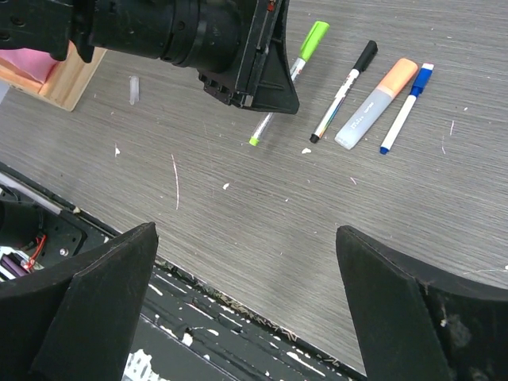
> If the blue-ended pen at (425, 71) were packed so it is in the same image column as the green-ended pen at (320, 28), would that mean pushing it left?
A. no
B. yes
B
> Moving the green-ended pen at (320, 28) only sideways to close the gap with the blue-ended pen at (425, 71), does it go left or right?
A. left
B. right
B
